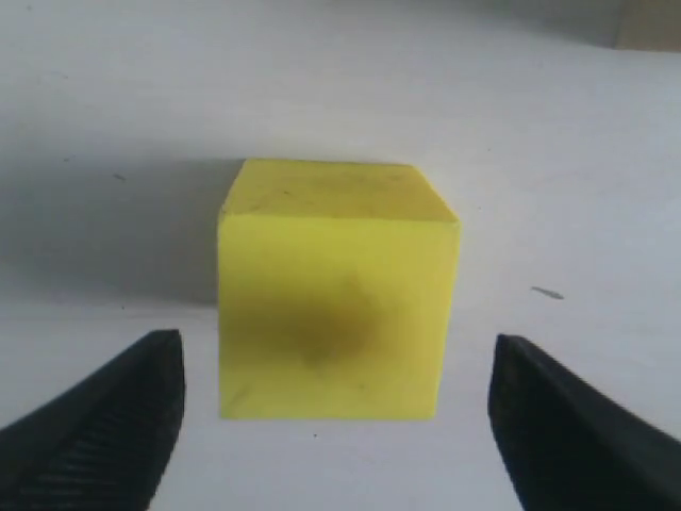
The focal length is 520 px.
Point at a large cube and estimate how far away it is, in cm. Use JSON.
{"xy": [336, 252], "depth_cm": 12.6}
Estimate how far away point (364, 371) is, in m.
0.14
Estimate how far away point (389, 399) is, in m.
0.14
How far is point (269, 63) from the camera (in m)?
0.17
